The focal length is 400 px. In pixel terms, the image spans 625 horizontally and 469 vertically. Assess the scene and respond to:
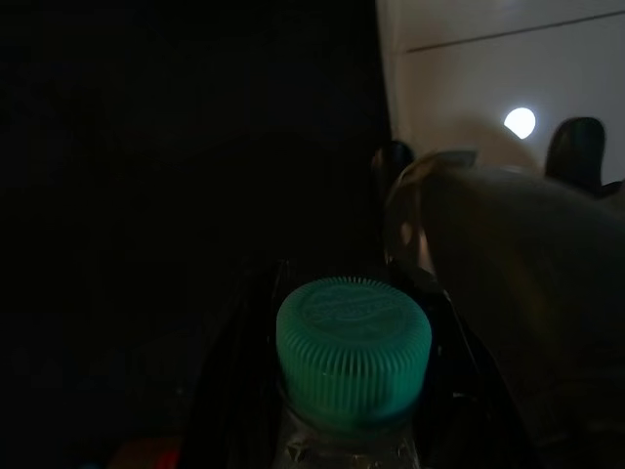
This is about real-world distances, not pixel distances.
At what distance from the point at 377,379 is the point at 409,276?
0.04 meters

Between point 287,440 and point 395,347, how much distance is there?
28 millimetres

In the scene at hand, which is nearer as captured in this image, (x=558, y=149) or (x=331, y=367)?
(x=331, y=367)

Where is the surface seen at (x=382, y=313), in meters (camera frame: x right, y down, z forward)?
(0.012, 0.014, 0.072)

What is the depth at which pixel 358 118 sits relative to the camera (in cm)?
58.6

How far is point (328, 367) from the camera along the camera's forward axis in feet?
0.21

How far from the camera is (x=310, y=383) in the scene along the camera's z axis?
65mm

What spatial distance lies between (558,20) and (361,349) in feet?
2.19

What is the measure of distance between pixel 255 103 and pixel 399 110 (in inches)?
8.34

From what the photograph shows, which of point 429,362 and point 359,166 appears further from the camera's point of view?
point 359,166

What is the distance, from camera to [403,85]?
58.3 centimetres

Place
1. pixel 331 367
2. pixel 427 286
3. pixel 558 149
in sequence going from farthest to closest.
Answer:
pixel 558 149 → pixel 427 286 → pixel 331 367

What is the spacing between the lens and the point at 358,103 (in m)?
0.58

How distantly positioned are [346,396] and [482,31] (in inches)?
24.62

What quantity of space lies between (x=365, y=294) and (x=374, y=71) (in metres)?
0.55

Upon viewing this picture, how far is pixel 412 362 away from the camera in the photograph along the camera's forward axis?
0.214ft

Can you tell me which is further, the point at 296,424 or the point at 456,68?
the point at 456,68

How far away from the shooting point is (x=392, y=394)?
65mm

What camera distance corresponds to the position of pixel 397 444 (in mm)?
74

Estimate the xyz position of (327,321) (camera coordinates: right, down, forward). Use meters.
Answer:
(0.002, 0.015, 0.070)

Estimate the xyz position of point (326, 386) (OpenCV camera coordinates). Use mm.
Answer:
(2, 24, 64)

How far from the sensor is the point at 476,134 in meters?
0.59

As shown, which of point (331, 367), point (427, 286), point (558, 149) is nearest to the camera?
point (331, 367)
